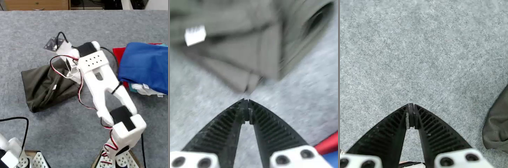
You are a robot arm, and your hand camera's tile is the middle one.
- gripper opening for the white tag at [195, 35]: 2.2 centimetres.
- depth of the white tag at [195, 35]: 16.9 centimetres.
